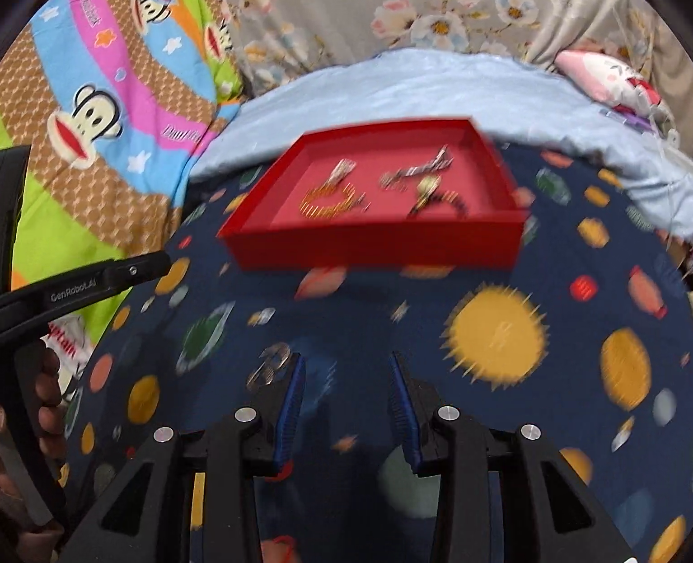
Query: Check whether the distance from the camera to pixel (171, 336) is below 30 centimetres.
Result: yes
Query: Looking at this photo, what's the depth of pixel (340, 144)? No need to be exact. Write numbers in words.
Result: thirty-seven centimetres
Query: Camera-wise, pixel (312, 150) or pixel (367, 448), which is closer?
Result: pixel (367, 448)
